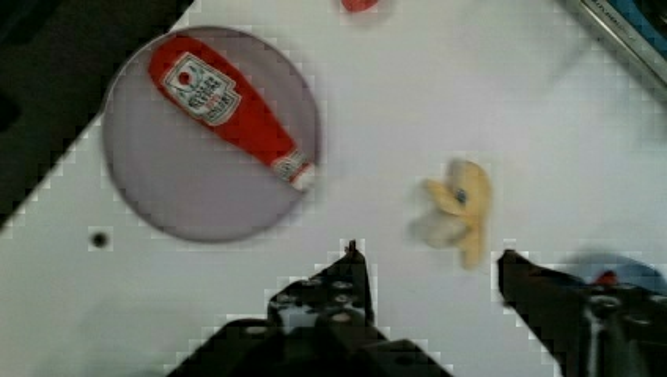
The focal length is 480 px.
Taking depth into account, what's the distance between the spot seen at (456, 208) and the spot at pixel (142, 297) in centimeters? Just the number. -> 38.8
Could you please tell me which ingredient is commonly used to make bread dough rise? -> Yeast.
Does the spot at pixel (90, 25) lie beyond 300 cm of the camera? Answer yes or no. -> No
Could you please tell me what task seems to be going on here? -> The robot seems to be moving small objects around on a white tabletop.
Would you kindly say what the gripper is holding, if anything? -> Nothing, it appears empty.
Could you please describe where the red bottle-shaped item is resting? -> It is lying on a round, greyish-purple plate.
